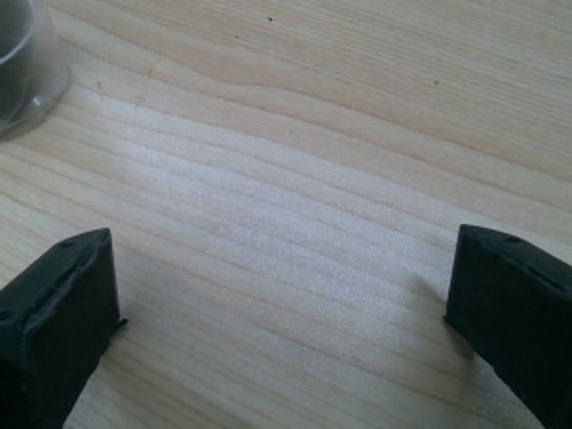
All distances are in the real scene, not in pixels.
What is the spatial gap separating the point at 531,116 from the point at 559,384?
0.337ft

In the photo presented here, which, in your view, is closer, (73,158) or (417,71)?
(73,158)

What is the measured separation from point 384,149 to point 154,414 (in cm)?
9.7

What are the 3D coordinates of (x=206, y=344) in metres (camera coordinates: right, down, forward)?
(-0.019, 0.031, 0.098)

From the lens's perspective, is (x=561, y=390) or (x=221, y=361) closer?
(x=561, y=390)

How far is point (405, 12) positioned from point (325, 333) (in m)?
0.129

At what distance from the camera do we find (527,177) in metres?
0.130

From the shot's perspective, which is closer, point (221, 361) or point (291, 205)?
point (221, 361)

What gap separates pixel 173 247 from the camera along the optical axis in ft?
0.357

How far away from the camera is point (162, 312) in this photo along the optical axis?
0.100 metres

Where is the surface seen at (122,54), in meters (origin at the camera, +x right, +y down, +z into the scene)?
(-0.059, -0.058, 0.143)

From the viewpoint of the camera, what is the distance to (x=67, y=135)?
0.407ft

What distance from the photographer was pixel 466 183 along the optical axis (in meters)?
0.127

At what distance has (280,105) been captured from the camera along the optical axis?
0.136 meters

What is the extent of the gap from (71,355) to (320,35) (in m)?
0.136

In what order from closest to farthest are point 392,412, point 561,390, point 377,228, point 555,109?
1. point 561,390
2. point 392,412
3. point 377,228
4. point 555,109

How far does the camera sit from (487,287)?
0.081 meters

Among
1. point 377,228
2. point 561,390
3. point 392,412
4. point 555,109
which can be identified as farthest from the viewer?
point 555,109

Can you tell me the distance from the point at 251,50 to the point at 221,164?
0.051 metres

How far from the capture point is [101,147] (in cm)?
12.3

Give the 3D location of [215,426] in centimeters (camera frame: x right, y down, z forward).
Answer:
(-1.6, 4.7, 8.9)

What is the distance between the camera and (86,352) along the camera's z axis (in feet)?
0.226

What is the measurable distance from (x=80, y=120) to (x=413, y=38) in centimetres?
12.1
